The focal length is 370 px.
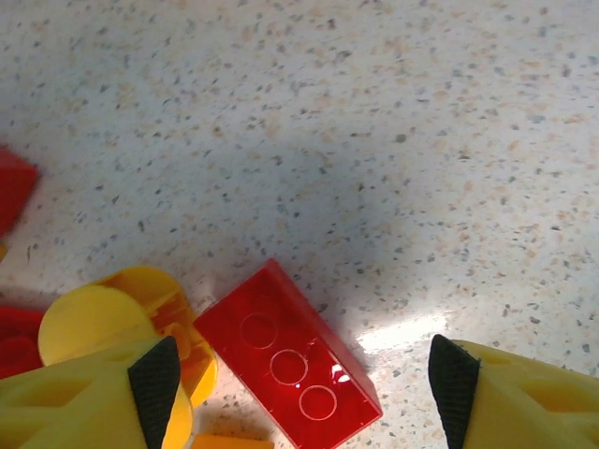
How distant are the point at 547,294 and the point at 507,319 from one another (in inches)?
0.70

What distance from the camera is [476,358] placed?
76 millimetres

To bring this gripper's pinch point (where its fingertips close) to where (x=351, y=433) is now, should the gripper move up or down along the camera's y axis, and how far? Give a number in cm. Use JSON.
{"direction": "down", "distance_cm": 3.5}

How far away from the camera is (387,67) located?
13.2 centimetres

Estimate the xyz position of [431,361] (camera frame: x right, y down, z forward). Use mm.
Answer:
(34, 35, 92)

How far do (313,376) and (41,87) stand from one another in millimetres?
146

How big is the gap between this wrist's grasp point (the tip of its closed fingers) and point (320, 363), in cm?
2.9

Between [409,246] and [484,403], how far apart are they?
0.08 meters

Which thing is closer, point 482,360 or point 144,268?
point 482,360

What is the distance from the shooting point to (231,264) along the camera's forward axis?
0.14 meters

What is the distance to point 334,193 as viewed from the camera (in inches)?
5.40

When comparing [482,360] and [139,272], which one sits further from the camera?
[139,272]

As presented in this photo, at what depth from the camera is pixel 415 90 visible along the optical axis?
13.2 centimetres

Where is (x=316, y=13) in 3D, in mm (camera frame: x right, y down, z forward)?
(6, -76, 131)

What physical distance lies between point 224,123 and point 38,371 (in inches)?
3.79

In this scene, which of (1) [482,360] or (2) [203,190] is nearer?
(1) [482,360]

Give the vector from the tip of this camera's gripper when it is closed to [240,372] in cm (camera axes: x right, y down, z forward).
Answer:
(-2.1, 1.5, 2.7)

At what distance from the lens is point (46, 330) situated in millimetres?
113

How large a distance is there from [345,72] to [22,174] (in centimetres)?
12.3

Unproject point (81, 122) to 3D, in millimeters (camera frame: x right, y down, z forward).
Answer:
(-83, -39, 138)

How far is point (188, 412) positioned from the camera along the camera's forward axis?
11.1 centimetres

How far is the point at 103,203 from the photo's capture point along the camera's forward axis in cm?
14.1

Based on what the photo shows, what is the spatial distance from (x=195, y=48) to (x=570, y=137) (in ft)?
0.46

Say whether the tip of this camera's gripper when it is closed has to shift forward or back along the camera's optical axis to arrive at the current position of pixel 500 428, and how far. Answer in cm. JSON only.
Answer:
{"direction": "back", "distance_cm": 3.1}

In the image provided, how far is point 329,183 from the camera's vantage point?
0.14 metres
